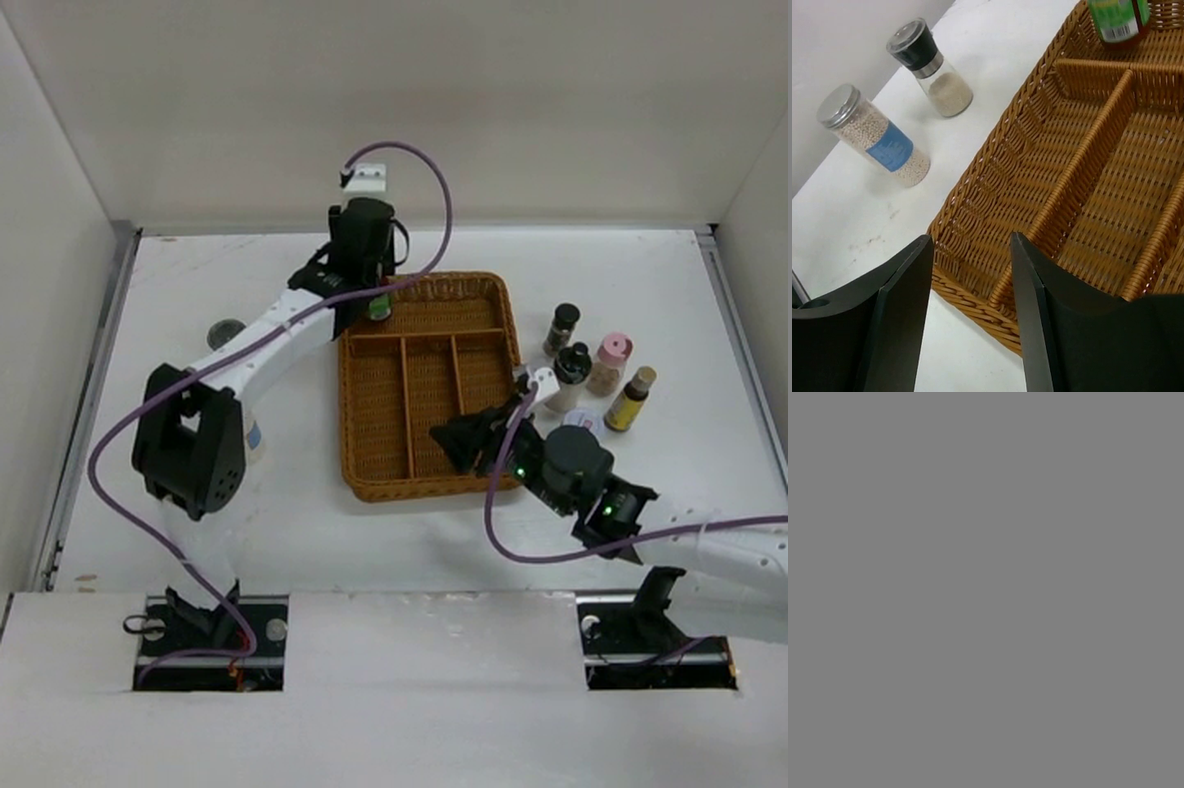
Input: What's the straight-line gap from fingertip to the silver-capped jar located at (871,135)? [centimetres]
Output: 28.7 cm.
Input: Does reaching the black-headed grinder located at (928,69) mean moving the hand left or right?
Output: Left.
